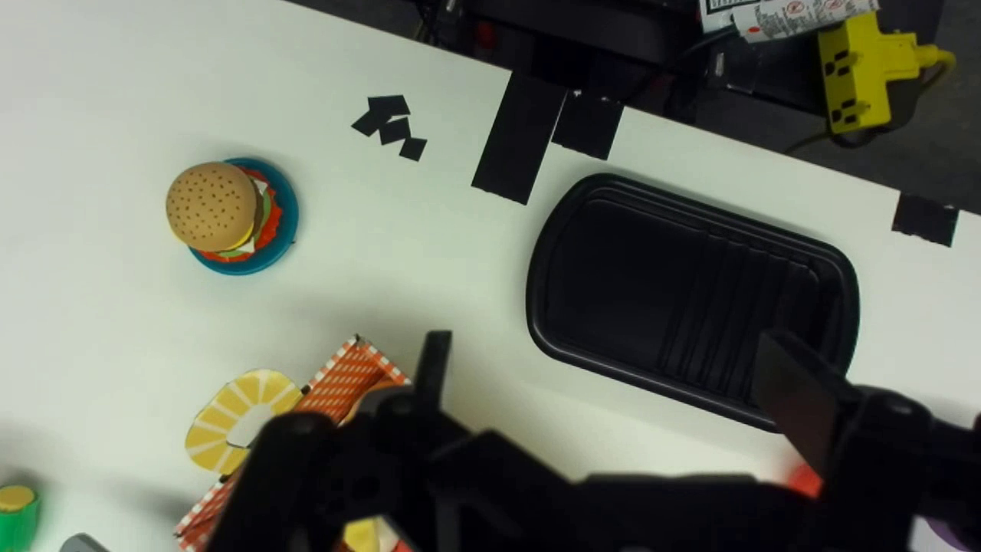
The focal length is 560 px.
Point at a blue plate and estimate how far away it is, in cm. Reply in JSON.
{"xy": [284, 230], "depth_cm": 47.3}
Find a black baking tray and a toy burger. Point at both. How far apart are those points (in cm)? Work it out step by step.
Black baking tray: pixel (628, 284), depth ~ 46.8 cm
Toy burger: pixel (211, 205), depth ~ 41.9 cm
Difference in the image plane ~ 32.8 cm
Depth difference = 46.8 - 41.9 = 4.9 cm
Total distance = sqrt(difference in the image plane**2 + depth difference**2) = sqrt(32.8**2 + 4.9**2) = 33.2 cm
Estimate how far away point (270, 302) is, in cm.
48.2
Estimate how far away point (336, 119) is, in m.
0.488
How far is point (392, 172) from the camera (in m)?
0.484
